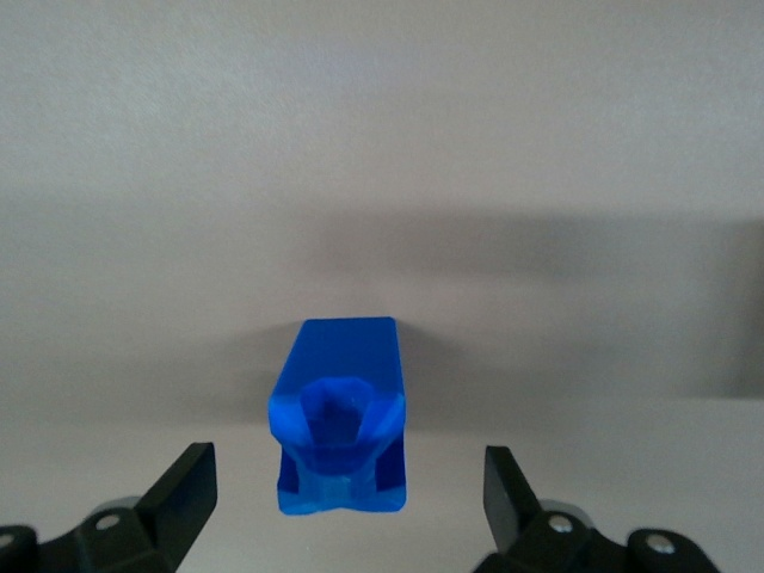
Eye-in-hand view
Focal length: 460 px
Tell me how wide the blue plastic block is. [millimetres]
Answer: 45 millimetres
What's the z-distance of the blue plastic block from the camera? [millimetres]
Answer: 156 millimetres
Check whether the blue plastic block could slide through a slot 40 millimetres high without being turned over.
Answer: No
